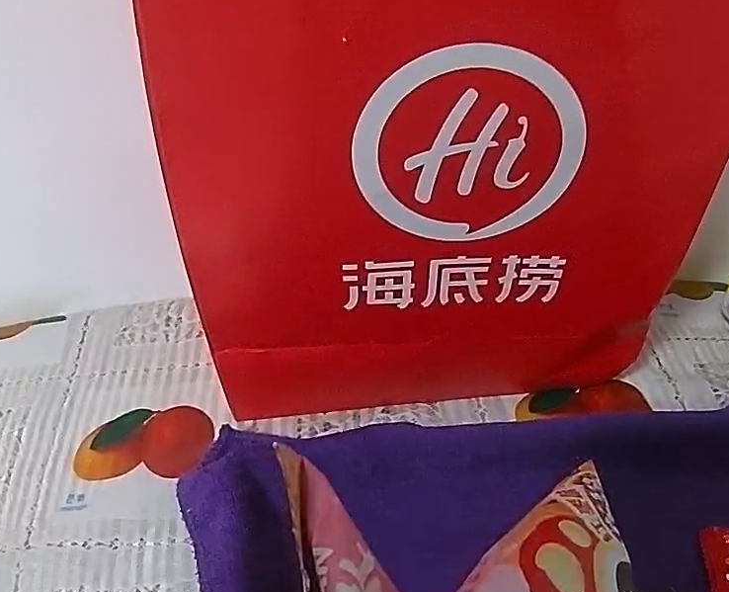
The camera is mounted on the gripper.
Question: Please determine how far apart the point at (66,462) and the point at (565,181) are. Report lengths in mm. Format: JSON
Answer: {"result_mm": 283}

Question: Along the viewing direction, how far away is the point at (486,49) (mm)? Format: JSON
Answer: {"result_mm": 187}

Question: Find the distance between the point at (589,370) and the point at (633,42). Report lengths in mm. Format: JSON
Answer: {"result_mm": 187}

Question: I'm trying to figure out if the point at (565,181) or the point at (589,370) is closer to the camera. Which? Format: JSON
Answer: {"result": "point at (565,181)"}

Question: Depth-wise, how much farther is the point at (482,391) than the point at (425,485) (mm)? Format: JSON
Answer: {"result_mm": 57}

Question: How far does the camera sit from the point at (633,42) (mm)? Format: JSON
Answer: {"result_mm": 184}

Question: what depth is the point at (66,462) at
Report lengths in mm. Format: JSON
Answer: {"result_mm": 298}

